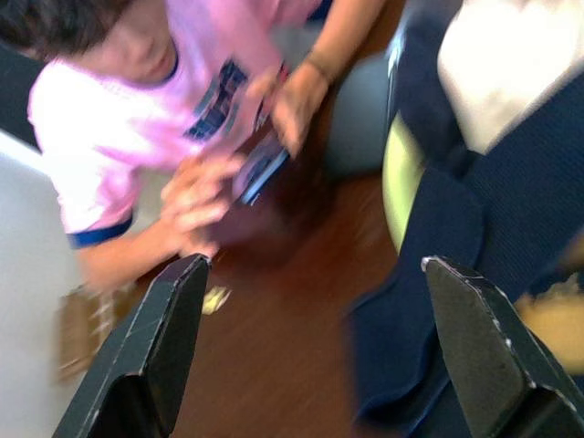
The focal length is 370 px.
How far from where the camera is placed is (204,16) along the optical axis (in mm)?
510

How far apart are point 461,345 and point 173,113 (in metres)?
0.53

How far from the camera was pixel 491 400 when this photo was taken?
0.07 meters

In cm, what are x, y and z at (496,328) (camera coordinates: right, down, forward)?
(4.0, 2.2, 7.4)

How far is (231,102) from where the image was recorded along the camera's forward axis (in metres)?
0.58

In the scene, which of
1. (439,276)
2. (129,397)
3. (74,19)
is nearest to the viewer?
(129,397)

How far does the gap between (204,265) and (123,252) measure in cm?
50.7

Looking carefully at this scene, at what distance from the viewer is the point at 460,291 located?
0.295 ft

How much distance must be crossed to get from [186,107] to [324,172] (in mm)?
254

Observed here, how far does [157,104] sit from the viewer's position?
1.711 ft

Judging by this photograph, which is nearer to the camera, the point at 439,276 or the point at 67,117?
the point at 439,276

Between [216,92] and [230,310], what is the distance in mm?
332

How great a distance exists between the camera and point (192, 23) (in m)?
0.50

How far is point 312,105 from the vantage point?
45.7 centimetres

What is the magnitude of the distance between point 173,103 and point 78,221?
237mm

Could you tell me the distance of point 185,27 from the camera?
0.50 meters

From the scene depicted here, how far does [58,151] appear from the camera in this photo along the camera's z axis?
526 millimetres

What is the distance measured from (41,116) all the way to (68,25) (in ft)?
0.89

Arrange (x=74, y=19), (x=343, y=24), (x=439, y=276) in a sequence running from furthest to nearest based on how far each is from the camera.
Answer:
(x=343, y=24) → (x=74, y=19) → (x=439, y=276)

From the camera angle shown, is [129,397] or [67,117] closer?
[129,397]

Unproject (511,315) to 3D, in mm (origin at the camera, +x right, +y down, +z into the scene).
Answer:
(45, 21, 77)

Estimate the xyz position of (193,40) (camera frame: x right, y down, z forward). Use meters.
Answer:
(-0.142, -0.242, 0.510)
